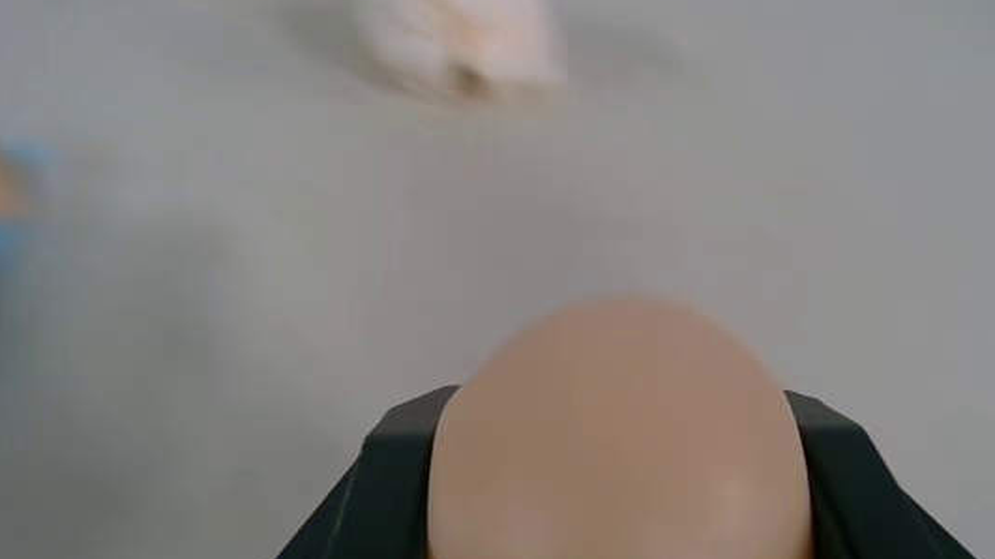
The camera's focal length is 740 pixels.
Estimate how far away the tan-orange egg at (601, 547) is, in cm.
6.6
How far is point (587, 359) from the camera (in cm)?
7.2
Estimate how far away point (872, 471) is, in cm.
7.0
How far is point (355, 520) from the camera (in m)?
0.064
